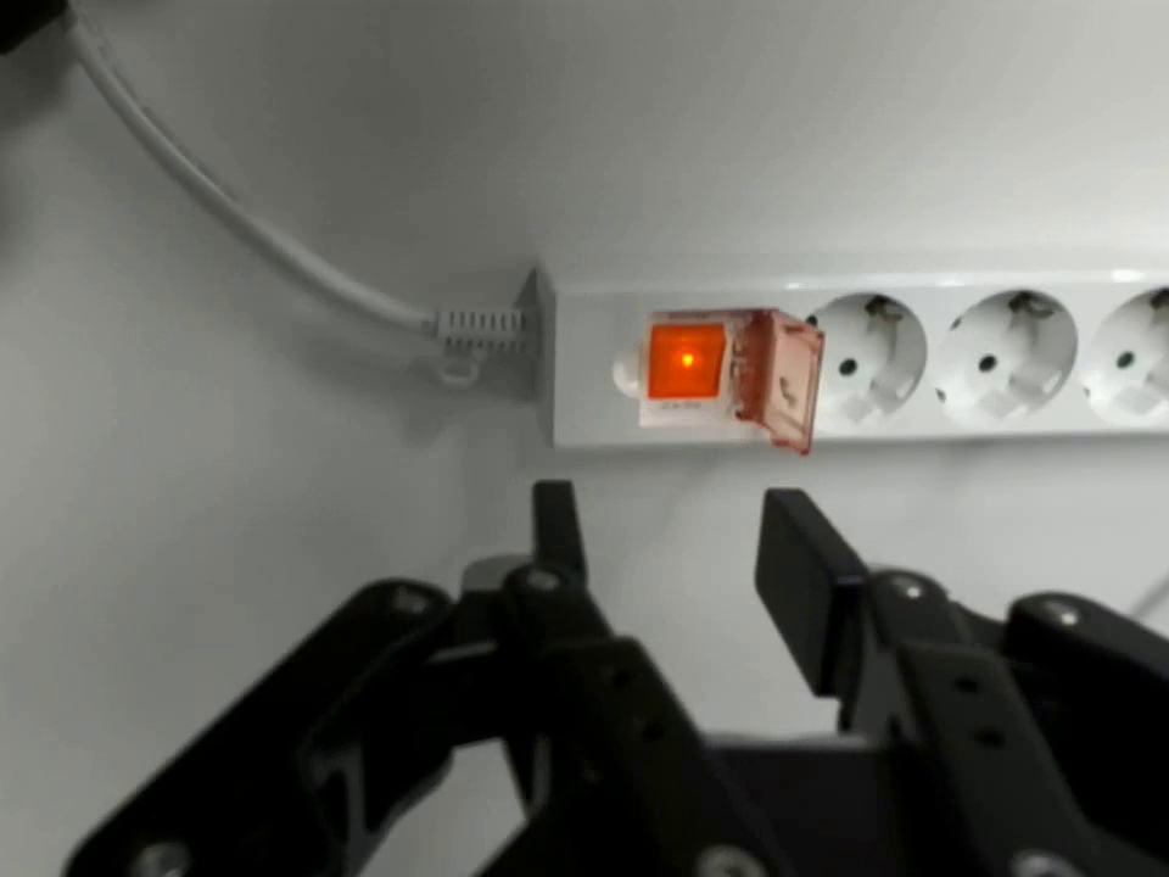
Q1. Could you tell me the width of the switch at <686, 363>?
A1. 0.022 meters

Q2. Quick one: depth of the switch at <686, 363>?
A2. 0.257 meters

